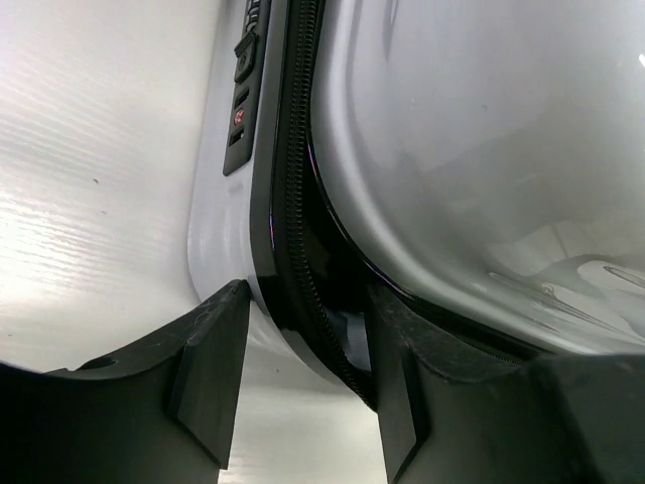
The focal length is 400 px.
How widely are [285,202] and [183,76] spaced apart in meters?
0.139

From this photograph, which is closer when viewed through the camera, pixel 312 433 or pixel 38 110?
pixel 38 110

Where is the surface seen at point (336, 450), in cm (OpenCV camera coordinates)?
(0.7, 13.1, 25.4)

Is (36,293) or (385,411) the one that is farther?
(36,293)

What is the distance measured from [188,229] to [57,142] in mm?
70

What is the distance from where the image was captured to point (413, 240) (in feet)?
0.479

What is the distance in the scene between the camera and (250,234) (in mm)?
133

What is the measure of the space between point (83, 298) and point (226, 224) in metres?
0.082

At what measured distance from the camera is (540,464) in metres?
0.044

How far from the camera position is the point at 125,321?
0.188m

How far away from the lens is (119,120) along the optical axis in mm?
196

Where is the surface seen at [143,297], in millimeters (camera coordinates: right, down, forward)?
(-90, 25, 194)

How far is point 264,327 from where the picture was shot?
0.147 metres

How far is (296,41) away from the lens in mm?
127

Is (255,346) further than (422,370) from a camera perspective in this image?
Yes

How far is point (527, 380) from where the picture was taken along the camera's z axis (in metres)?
0.041

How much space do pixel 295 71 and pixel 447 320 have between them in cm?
10.8

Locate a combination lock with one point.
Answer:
[240,101]
